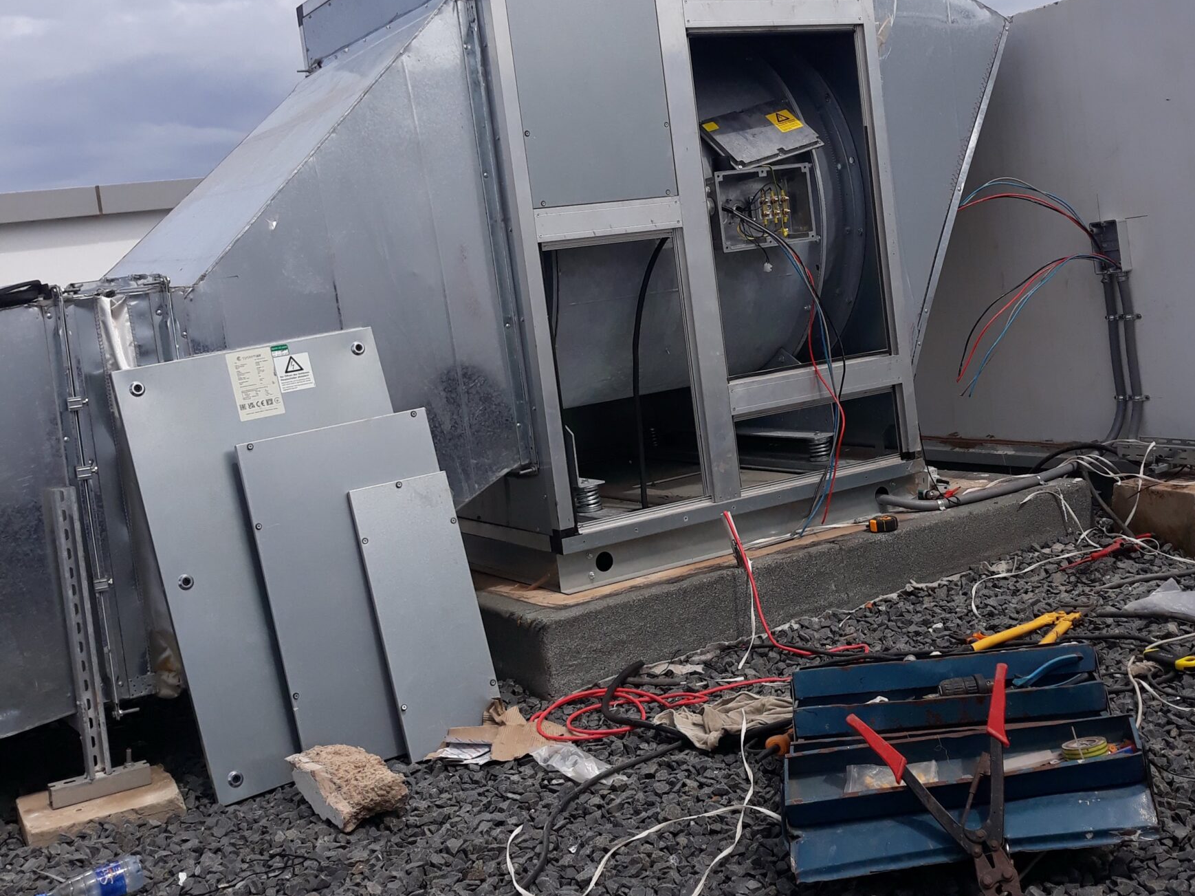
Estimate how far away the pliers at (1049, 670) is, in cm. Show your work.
Edge pixels: (1011, 681), (1081, 660)
Physical size parallel to the image plane ≈ 12.6 cm
Size in pixels = √((1081 - 1011)² + (681 - 660)²) = 73 px
Focal length ≈ 1370 px
Depth = focal length × physical size / size in pixels = 1370 × 12.6 / 73 = 236.5 cm
